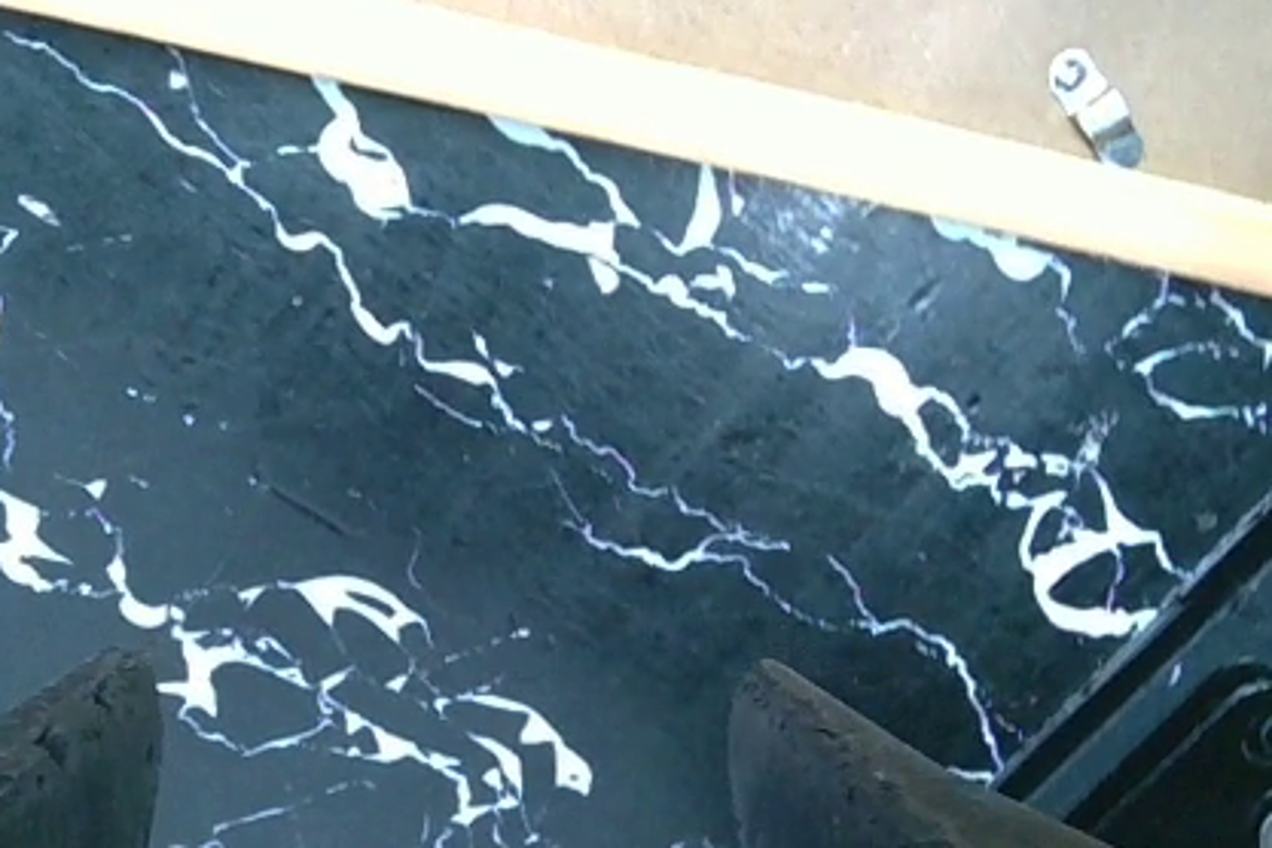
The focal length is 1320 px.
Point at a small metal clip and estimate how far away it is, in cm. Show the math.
Location: (1090, 102)
Edges: (1057, 55), (1138, 163)
Size in the image = √((1138 - 1057)² + (163 - 55)²) = 135 px
Real size ≈ 2.4 cm
Depth = focal length · real size / size in the image = 1320 · 2.4 / 135 = 23.5 cm
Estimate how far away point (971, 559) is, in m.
0.271
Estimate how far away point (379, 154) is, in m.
0.248
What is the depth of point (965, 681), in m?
0.280
